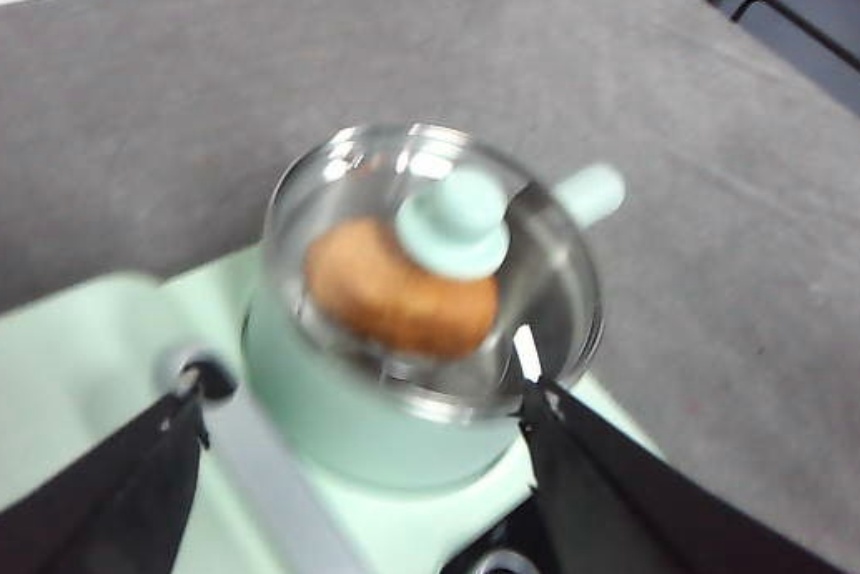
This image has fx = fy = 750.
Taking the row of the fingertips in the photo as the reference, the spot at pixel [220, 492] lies below it.
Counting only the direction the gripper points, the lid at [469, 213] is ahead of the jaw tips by 0.180 meters.
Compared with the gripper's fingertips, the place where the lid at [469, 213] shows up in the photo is higher.
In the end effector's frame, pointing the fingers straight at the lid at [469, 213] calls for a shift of 0.041 meters to the right and 0.032 meters down.
